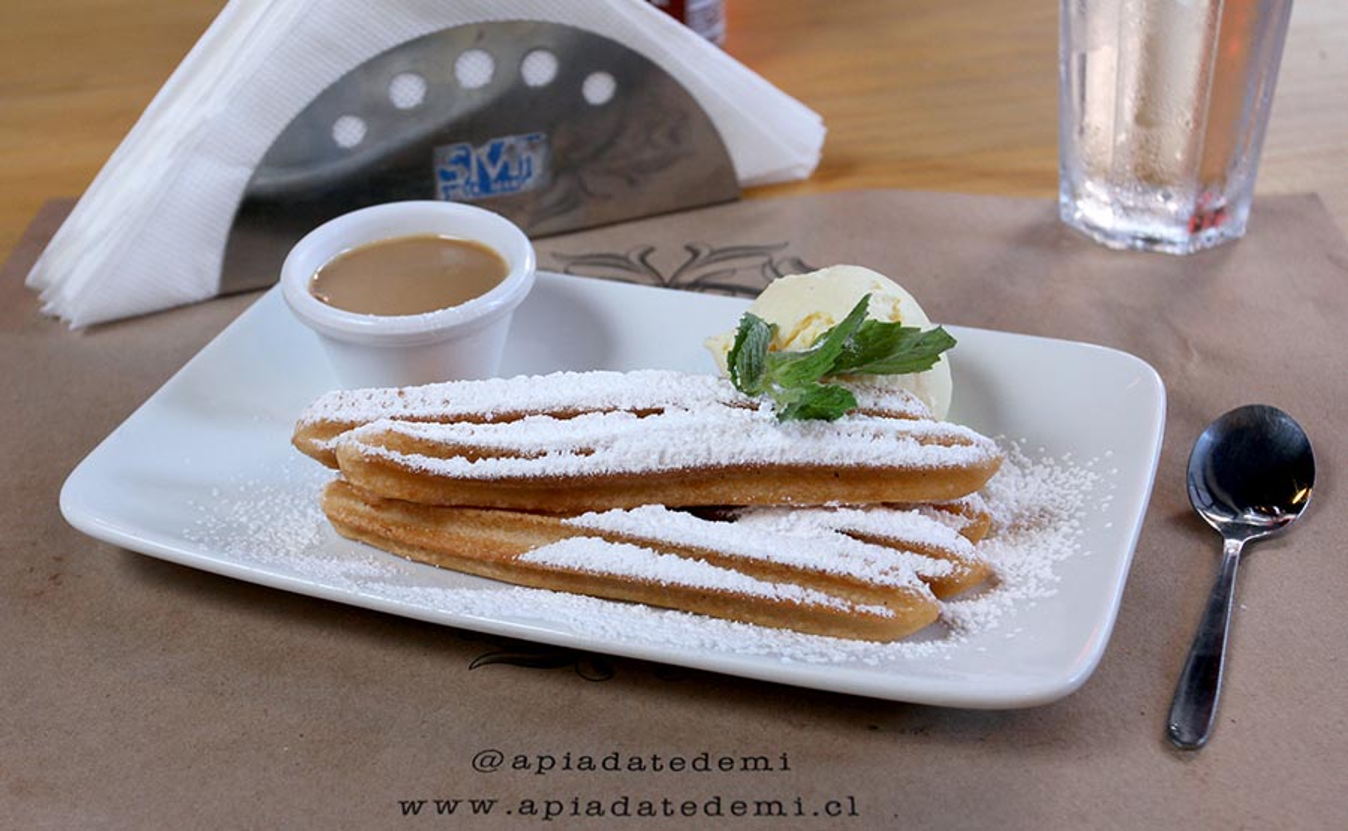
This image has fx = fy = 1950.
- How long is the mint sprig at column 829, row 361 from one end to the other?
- roughly 5 cm
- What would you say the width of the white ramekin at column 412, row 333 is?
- roughly 6 cm
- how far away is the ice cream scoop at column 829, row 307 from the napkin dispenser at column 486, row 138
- roughly 16 cm
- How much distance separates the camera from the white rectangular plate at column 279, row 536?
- roughly 48 cm
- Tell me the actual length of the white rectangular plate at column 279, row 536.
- roughly 26 cm
